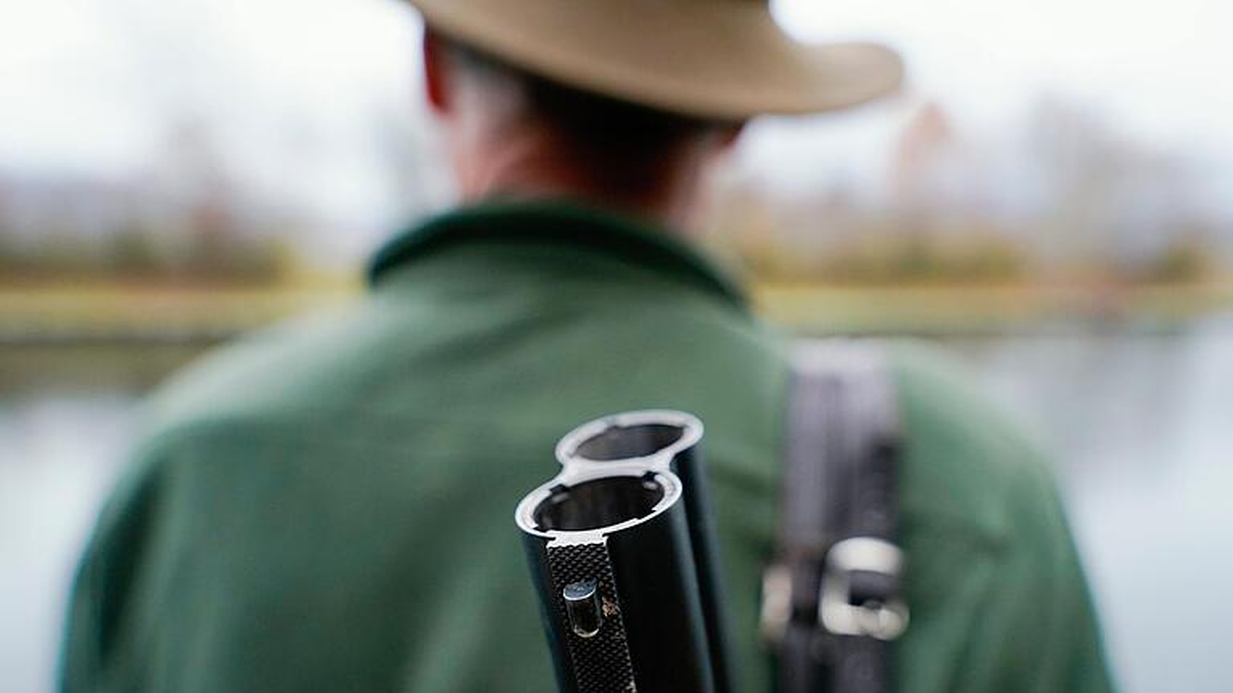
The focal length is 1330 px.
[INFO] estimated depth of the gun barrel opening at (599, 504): 18.2 cm
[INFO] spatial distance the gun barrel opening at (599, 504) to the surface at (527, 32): 10.9 cm
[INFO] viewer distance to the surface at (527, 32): 25.3 cm
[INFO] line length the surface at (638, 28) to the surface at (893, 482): 10.3 cm
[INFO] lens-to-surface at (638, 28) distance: 26.6 cm
